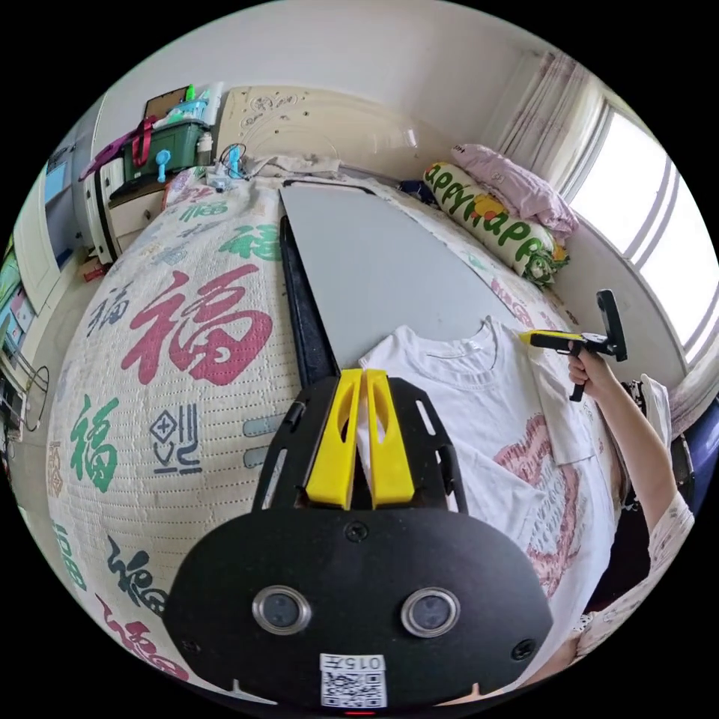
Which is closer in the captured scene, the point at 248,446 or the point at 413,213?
the point at 248,446

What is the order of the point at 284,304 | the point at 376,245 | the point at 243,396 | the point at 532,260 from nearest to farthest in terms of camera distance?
the point at 243,396, the point at 284,304, the point at 376,245, the point at 532,260

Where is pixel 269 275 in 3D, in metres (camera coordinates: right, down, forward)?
(-0.257, -0.259, 0.532)

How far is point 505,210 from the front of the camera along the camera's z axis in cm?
127.2

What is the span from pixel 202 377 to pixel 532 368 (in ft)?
3.07

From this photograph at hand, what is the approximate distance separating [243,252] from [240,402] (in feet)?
1.71

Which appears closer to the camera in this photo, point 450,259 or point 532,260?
point 450,259

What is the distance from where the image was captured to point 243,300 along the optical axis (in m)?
0.46

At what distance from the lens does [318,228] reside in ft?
2.34

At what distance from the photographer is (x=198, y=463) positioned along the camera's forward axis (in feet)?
0.84

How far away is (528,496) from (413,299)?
60.8 centimetres

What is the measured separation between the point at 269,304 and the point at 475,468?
586mm

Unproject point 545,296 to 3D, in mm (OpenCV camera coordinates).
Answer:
(1777, -682, 1498)

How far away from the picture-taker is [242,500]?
0.822 ft

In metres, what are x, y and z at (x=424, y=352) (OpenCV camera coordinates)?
(0.149, -0.036, 0.484)

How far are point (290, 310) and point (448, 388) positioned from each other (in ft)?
1.32

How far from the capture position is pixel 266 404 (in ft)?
1.14

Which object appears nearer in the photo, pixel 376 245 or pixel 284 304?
pixel 284 304

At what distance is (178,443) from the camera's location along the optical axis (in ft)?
0.86

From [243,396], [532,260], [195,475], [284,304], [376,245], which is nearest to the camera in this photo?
[195,475]

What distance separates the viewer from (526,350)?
2.092 feet

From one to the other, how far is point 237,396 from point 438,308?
57.8cm

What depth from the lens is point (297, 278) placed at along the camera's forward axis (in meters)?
0.52
